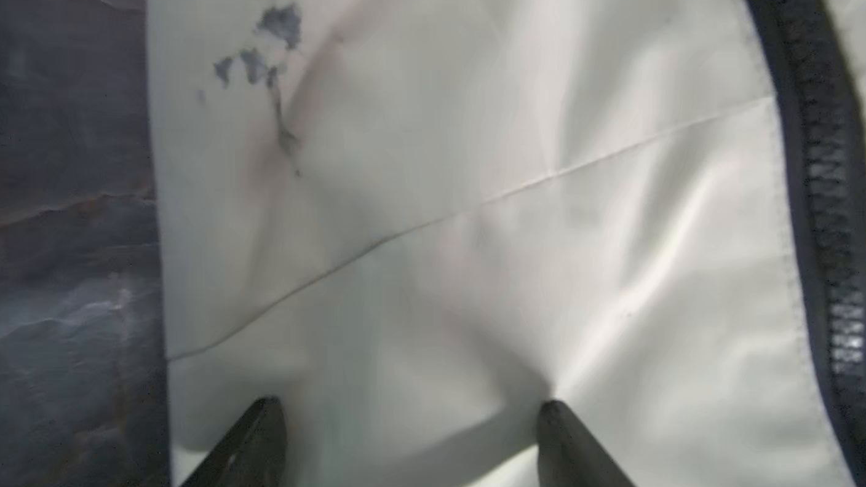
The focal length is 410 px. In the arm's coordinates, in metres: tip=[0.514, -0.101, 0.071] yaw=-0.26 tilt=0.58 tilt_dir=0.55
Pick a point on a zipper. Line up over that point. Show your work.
Zipper: pixel (818, 104)
Where the gripper would land: (407, 426)
Offset right in the image ≈ 0.071 m
Offset up in the image ≈ 0.067 m
Image right, in the arm's axes = (cos(yaw), sin(yaw)) = (cos(-0.26), sin(-0.26)) = (0.966, -0.257)
Image up, in the arm's axes = (-sin(yaw), cos(yaw)) = (0.257, 0.966)
Move = offset right × image right + offset up × image up = 0.071 × (0.966, -0.257) + 0.067 × (0.257, 0.966) = (0.086, 0.046) m
Goal = tip + move = (0.514, -0.101) + (0.086, 0.046) = (0.600, -0.055) m
Distance to move = √(0.086² + 0.046²) = 0.098 m
Lined up to begin with (within 0.02 m)? 0.098 ≥ 0.02, so no
